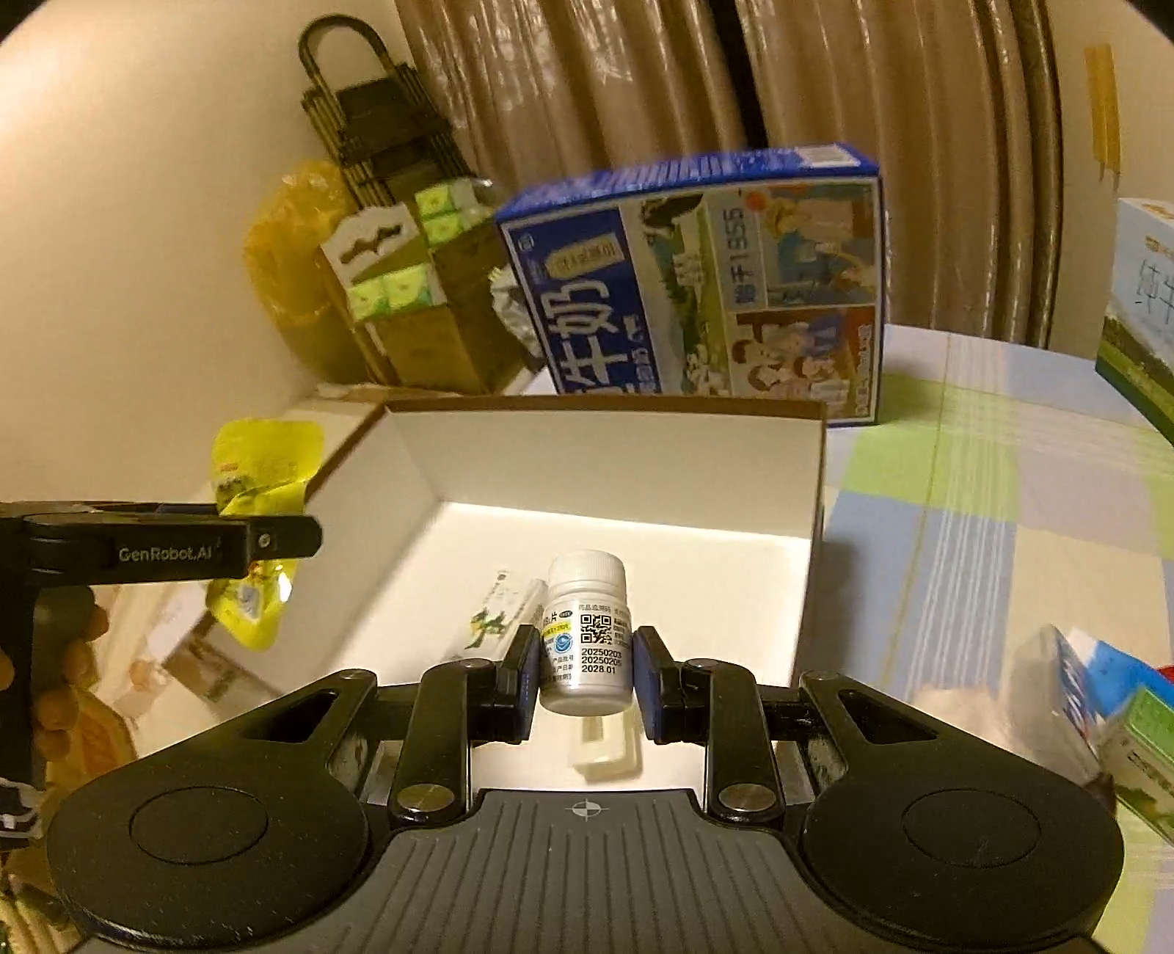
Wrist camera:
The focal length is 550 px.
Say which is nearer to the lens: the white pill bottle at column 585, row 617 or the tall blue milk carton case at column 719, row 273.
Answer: white pill bottle
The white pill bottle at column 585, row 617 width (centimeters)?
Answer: 2.2
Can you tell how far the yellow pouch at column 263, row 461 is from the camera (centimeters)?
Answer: 22.8
